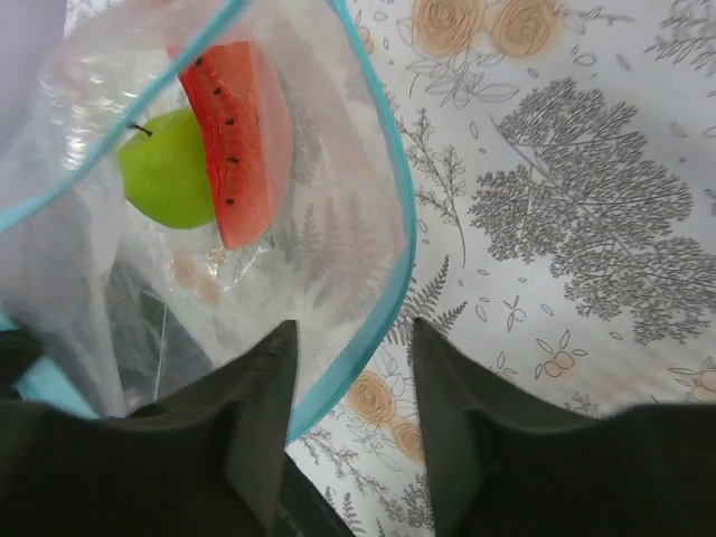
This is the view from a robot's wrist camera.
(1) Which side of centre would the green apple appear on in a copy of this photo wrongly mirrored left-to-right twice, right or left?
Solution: left
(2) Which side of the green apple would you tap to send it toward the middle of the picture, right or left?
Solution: left
